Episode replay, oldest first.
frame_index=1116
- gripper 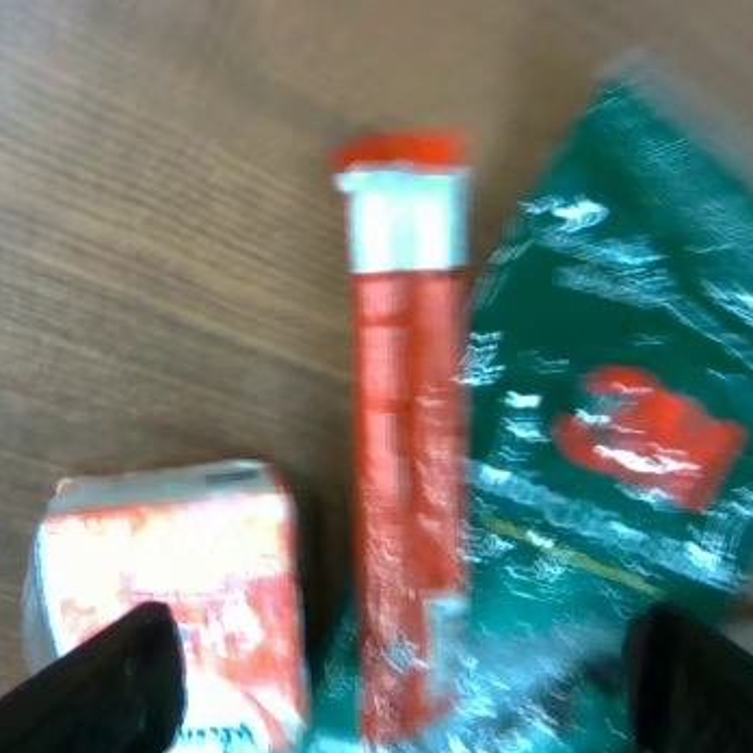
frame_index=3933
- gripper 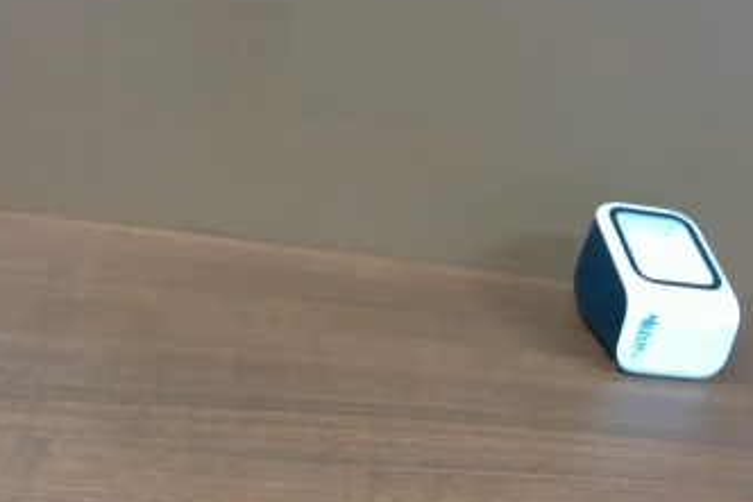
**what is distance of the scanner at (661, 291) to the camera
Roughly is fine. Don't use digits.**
fifty-one centimetres

